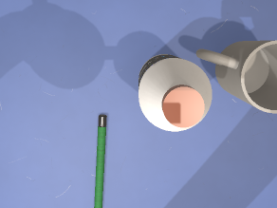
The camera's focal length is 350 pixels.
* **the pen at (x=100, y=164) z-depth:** 445 mm
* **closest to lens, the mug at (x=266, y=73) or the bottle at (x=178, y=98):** The bottle
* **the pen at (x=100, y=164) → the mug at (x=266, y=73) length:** 237 mm
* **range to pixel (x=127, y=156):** 454 mm
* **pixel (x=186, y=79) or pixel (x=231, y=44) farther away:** Pixel (x=231, y=44)
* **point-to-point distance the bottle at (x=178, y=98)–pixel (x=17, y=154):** 285 mm
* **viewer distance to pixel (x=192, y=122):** 253 mm
